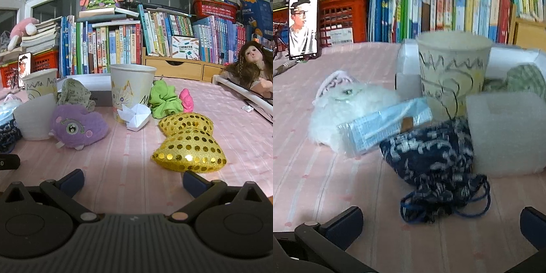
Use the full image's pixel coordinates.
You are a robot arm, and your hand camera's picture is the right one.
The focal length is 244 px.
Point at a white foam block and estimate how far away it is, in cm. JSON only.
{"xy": [510, 133], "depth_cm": 16.9}
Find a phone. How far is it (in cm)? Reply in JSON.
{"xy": [303, 29], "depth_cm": 43.7}
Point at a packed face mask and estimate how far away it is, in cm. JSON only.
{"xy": [386, 122], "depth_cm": 20.0}
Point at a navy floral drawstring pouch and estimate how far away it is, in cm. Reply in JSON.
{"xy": [435, 159], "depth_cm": 16.3}
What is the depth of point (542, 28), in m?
0.552
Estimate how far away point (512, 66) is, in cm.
43.9
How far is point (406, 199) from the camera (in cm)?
15.3
